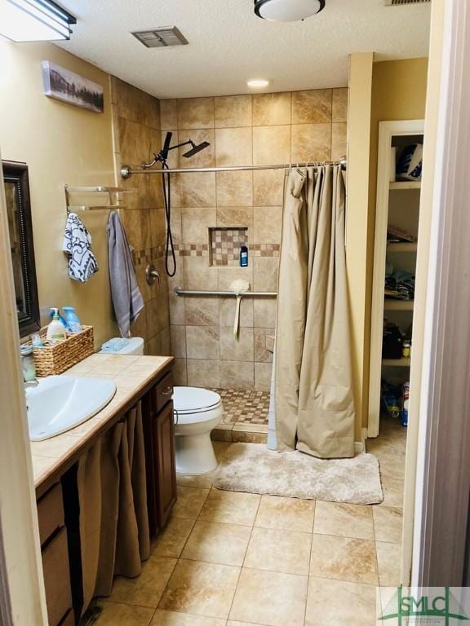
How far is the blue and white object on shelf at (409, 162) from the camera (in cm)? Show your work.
Edge pixels: (409, 145), (409, 181)
Real size ≈ 23.2 cm
Size in the image = 181 - 145 = 36 px
Focal length ≈ 520 px
Distance = focal length · real size / size in the image = 520 · 23.2 / 36 = 335.1 cm
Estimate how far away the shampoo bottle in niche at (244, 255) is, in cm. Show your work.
Edge pixels: (243, 245), (243, 267)
Real size ≈ 17.6 cm
Size in the image = 267 - 245 = 22 px
Distance = focal length · real size / size in the image = 520 · 17.6 / 22 = 416.0 cm
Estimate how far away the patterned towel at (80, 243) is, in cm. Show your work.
Edge pixels: (70, 212), (85, 282)
Real size ≈ 36.6 cm
Size in the image = √((85 - 70)² + (282 - 212)²) = 72 px
Distance = focal length · real size / size in the image = 520 · 36.6 / 72 = 264.3 cm
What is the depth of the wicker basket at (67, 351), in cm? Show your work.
Edge pixels: (32, 358), (94, 345)
Real size ≈ 29.5 cm
Size in the image = √((94 - 32)² + (358 - 345)²) = 63 px
Distance = focal length · real size / size in the image = 520 · 29.5 / 63 = 243.5 cm
